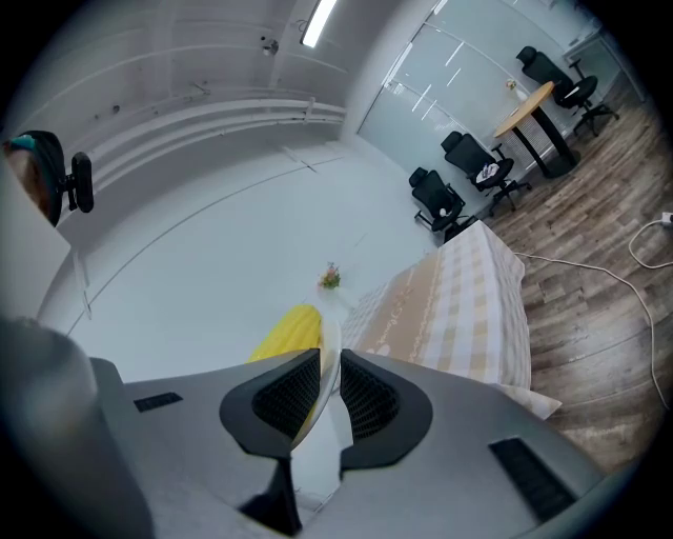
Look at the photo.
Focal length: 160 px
How far away does the point at (349, 211) sit from the point where this was shot in meters? Number only. 1.63
What's the z-distance of the point at (449, 150) from the camera in meters? Number only. 1.57
Based on this photo, what's the distance between the point at (349, 211) and the point at (426, 190) in meters? Number only. 1.42
For this image, determine the depth of the point at (237, 255). Report lengths in meters. Number only. 1.01
Check whether the distance from the camera to the point at (401, 143) is below 4 metres. Return a boolean. true
